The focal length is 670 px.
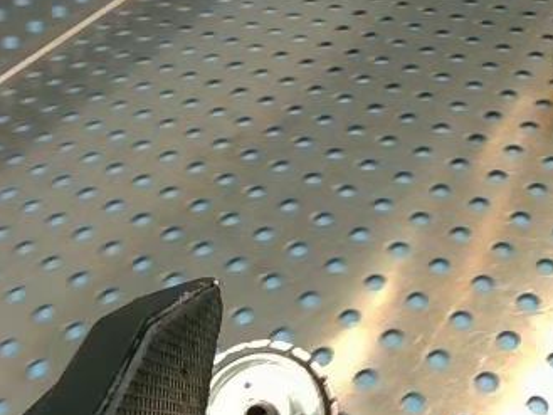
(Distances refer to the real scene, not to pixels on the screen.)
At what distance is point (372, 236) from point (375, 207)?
1.4cm

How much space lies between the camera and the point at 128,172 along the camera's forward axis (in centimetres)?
26.8

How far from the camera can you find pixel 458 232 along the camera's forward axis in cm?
21.7

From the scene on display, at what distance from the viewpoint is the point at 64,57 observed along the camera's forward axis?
33.6 centimetres

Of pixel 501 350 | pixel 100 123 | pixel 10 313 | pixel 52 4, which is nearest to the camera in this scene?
pixel 501 350

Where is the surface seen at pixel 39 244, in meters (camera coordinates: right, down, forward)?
(-0.083, 0.013, 0.252)

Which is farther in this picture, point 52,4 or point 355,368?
point 52,4

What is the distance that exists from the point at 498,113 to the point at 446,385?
118 millimetres

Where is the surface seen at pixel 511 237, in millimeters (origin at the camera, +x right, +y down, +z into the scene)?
(77, 10, 209)

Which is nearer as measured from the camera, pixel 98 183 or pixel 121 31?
pixel 98 183

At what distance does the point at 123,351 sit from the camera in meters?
0.078

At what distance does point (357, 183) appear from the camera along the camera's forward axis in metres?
0.239

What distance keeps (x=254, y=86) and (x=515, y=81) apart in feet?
0.361

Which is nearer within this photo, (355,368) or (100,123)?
(355,368)

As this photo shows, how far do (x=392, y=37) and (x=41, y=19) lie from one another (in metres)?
0.171

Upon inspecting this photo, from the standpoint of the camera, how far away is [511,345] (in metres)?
0.186

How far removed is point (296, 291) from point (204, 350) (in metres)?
0.115

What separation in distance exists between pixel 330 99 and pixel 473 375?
135 millimetres

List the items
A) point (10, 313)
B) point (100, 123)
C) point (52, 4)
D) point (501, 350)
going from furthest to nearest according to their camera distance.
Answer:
1. point (52, 4)
2. point (100, 123)
3. point (10, 313)
4. point (501, 350)

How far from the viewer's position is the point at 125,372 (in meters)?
0.075

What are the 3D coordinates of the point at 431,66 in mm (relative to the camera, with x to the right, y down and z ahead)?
(66, -60, 277)

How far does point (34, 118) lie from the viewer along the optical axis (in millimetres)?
306

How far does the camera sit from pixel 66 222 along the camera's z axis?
0.257m
